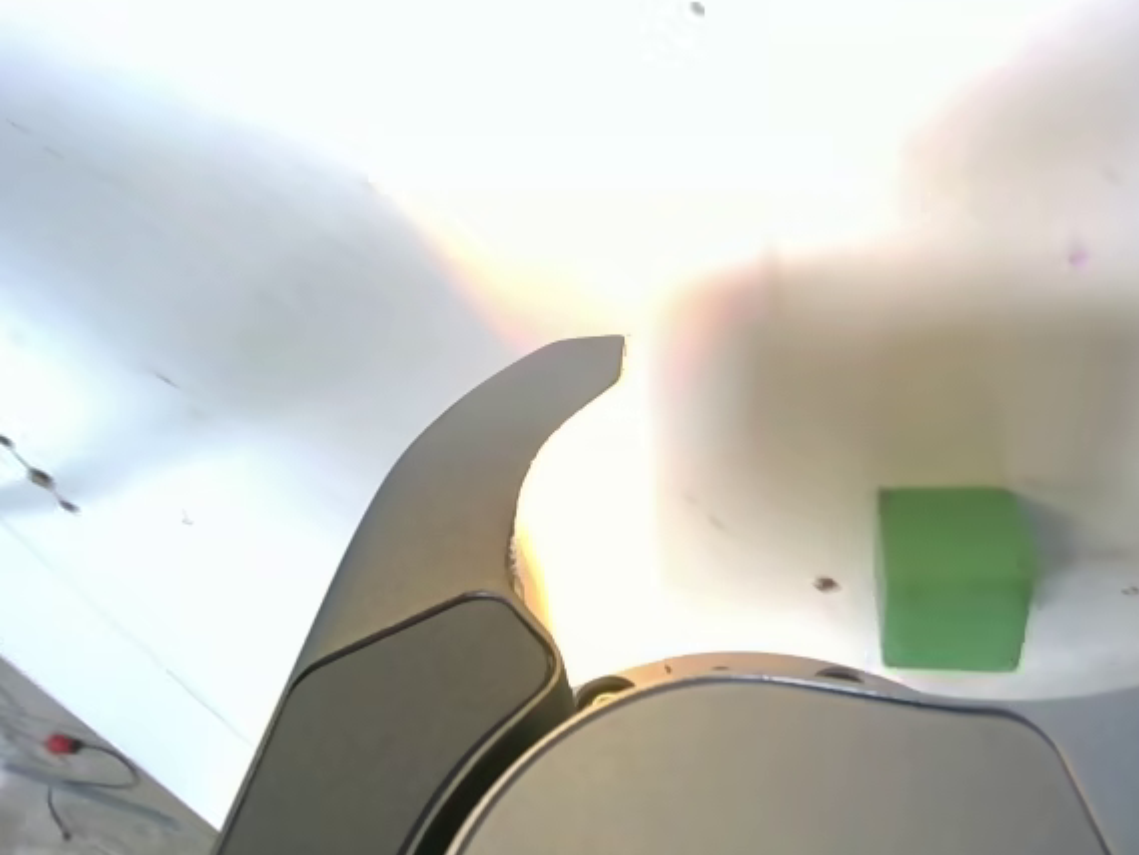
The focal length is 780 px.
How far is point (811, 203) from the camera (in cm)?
20.2
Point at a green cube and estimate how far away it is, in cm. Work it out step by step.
Location: (957, 579)
Opposite edges: (877, 579), (1035, 579)
Apparent span = 1035 - 877 = 158 px
Physical span ≈ 4.1 cm
Depth = focal length × physical span / apparent span = 780 × 4.1 / 158 = 20.2 cm
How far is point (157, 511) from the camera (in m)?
0.33
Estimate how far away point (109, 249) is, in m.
0.25
